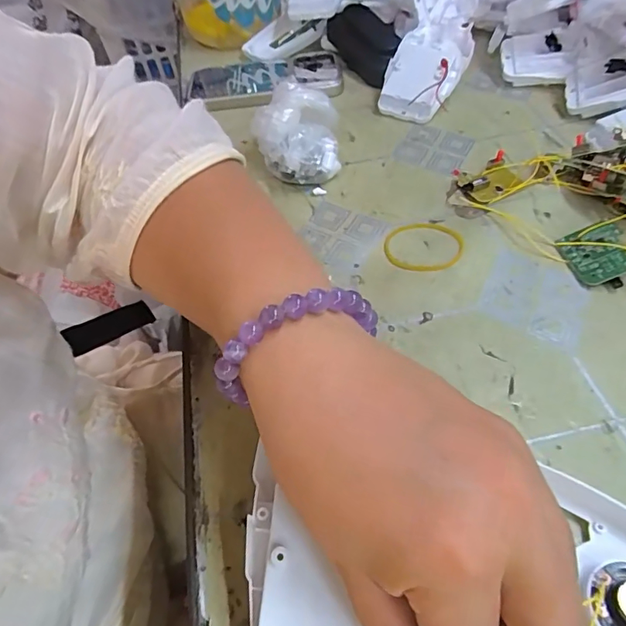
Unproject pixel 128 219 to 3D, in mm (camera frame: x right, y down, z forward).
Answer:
(-82, -42, 207)

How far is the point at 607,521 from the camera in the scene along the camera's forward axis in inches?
7.08

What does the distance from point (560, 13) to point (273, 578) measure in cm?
52.3

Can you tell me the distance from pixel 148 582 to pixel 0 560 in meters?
0.102

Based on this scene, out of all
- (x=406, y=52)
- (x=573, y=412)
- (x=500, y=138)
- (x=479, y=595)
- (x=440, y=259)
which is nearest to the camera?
(x=479, y=595)

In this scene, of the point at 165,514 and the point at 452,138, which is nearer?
the point at 165,514

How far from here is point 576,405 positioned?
22.2 cm

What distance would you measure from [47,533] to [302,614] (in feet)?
0.484

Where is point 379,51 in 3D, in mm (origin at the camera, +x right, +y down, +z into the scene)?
(63, -245, 436)

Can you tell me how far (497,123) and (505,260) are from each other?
0.549 feet

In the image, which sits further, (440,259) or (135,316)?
(135,316)

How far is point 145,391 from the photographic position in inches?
14.78

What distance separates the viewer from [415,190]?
0.340 metres

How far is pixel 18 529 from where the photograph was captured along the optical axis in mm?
223

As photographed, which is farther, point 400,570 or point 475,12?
point 475,12

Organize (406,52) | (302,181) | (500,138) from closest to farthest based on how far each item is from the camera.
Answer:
1. (302,181)
2. (500,138)
3. (406,52)

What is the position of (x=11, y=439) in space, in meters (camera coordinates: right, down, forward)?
(-0.157, 0.066, 0.241)

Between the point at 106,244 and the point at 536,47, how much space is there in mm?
430

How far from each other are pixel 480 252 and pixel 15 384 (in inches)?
11.11

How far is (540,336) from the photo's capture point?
25.1 centimetres

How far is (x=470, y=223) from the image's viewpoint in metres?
0.309

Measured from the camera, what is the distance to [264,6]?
50.5 cm

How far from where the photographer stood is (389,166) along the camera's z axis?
36.4 cm
